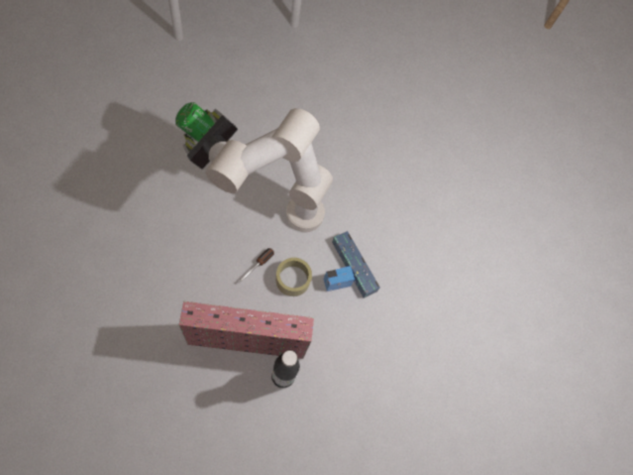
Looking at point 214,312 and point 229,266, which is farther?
point 229,266

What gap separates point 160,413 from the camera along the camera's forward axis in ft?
4.366

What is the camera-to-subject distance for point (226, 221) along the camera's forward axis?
1.546m

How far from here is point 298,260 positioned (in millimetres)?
1474

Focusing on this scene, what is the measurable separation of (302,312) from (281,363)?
0.263 metres

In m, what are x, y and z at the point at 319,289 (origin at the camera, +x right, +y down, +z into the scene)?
(0.008, 0.139, 1.500)

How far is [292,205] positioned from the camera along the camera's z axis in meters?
1.550

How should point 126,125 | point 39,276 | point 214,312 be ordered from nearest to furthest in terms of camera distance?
1. point 214,312
2. point 39,276
3. point 126,125

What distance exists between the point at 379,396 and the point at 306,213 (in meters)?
0.508

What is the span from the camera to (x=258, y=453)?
132.0 cm

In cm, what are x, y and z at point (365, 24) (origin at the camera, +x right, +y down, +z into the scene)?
(16.5, -72.2, 189.2)

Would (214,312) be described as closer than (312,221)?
Yes

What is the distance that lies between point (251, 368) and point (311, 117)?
633 millimetres

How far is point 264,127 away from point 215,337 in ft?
2.259

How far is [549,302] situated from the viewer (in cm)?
156.1

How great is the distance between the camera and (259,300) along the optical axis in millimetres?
1467

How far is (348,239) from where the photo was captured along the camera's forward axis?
152.3 centimetres
